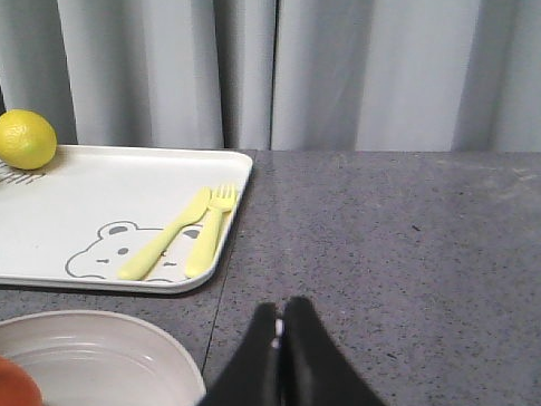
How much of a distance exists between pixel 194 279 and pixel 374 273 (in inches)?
5.77

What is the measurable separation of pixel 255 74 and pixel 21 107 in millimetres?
305

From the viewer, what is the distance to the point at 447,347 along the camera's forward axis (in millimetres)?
375

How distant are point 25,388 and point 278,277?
211 millimetres

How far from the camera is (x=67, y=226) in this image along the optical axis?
52.0 cm

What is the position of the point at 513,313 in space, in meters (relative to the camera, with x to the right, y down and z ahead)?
(0.179, 0.081, 0.405)

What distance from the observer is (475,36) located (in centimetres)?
61.7

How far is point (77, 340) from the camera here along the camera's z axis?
0.368 m

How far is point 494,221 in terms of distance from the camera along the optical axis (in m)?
0.527

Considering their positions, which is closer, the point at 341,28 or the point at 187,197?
the point at 187,197

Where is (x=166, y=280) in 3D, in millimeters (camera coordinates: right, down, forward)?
(-82, 62, 440)

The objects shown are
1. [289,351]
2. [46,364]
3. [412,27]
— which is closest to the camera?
[289,351]

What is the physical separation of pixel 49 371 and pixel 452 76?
1.709 feet

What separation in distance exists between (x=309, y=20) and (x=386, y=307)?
1.155ft

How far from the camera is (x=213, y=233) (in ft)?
1.594

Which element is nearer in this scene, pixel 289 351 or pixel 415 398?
pixel 289 351

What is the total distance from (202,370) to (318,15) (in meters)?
0.424

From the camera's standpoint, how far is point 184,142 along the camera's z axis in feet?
2.312

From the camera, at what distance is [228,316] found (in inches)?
15.99

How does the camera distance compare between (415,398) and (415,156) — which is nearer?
(415,398)

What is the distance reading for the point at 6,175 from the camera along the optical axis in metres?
0.623

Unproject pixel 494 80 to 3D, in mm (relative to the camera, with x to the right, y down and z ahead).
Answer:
(274, -149, 668)

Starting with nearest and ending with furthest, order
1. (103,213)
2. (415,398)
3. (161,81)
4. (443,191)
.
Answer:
(415,398), (103,213), (443,191), (161,81)
